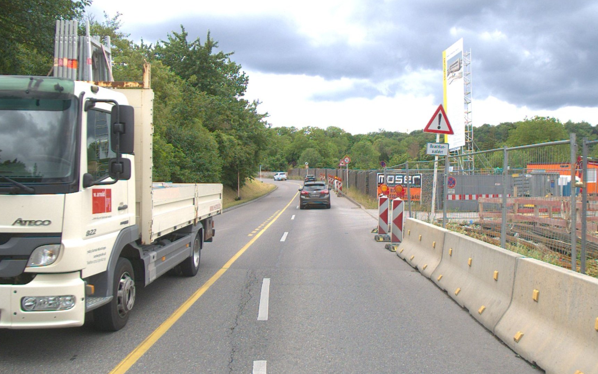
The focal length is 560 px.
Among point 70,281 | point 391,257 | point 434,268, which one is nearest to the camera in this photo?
point 70,281

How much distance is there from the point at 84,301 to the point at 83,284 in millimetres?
173

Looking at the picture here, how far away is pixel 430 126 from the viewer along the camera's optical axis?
14329 mm

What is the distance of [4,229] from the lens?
518cm

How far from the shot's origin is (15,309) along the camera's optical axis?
530cm

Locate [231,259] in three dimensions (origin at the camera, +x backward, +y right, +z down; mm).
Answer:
(-11573, -1400, 1430)

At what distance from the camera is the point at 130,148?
5.59 m

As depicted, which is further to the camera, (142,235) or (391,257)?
(391,257)

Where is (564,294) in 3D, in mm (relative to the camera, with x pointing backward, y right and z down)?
(-4931, 2358, 907)

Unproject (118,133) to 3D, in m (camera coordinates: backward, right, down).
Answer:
(-6.54, -2.10, -0.60)

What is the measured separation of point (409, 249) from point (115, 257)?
25.0 feet

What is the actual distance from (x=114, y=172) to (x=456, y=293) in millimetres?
4820

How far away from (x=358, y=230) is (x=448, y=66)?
660 inches

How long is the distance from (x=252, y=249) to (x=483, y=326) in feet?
25.6

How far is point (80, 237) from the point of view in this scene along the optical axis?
5272 millimetres

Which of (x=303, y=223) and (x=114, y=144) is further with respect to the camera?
(x=303, y=223)

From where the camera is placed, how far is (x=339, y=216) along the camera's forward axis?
2584cm

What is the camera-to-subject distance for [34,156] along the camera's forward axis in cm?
661

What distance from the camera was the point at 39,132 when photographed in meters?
6.68

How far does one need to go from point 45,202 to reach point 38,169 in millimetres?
438

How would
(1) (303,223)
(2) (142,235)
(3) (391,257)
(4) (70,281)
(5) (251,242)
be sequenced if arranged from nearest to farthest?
(4) (70,281)
(2) (142,235)
(3) (391,257)
(5) (251,242)
(1) (303,223)

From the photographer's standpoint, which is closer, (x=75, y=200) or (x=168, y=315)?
(x=75, y=200)

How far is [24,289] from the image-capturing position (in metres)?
5.18
